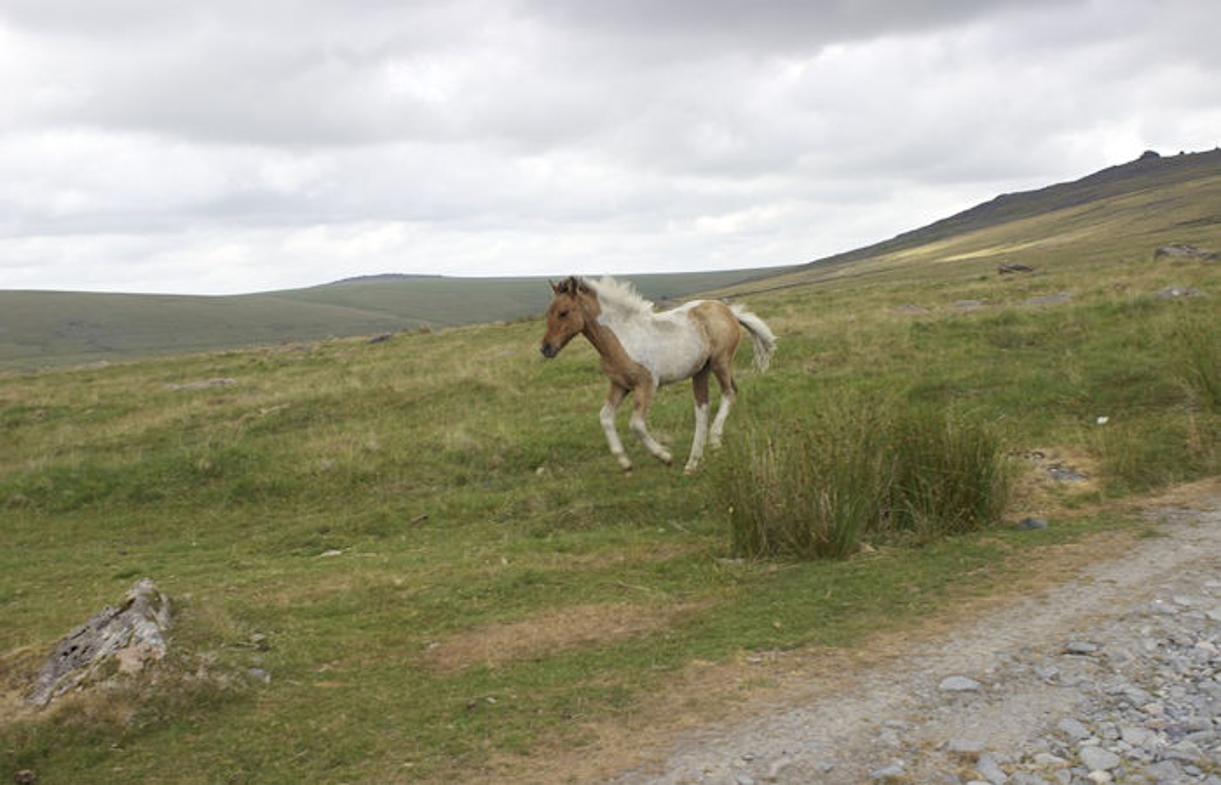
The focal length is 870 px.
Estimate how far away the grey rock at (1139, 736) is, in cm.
449.2
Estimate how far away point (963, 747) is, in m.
4.547
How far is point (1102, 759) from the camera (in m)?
4.309
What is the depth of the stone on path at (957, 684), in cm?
527.7
